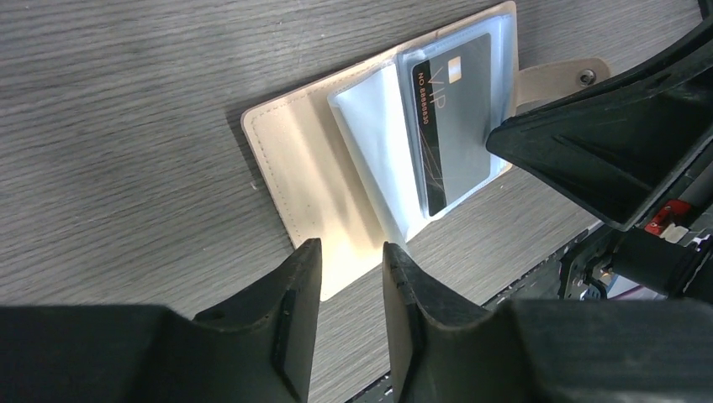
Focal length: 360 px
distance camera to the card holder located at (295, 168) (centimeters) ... 16.0
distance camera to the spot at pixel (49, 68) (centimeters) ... 10.4
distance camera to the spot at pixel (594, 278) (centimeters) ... 37.8
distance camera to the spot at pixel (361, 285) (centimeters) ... 21.3
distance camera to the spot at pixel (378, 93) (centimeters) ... 16.3
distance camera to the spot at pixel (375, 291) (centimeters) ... 22.1
